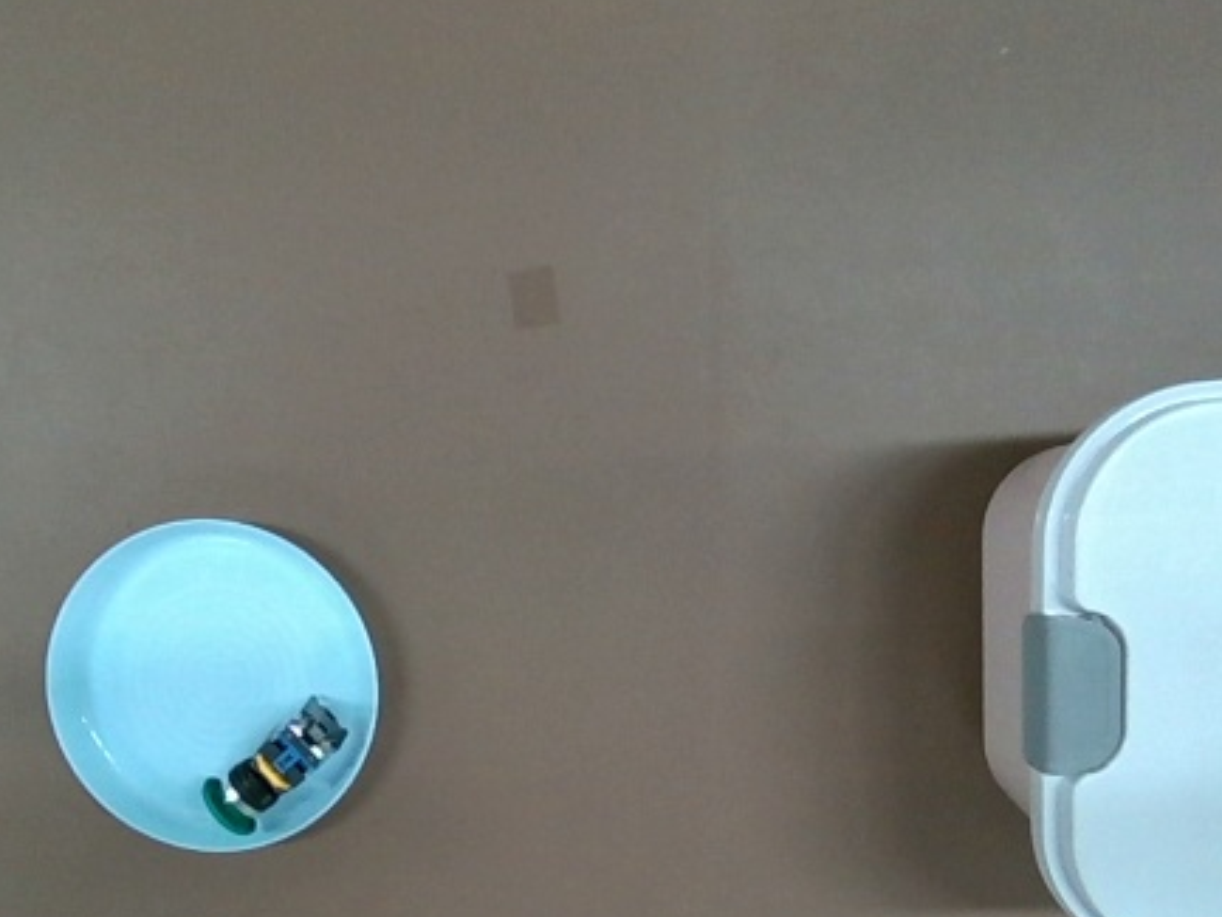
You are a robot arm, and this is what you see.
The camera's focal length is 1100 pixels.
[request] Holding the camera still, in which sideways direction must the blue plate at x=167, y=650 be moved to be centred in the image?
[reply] Right.
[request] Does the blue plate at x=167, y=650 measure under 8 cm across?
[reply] Nope.
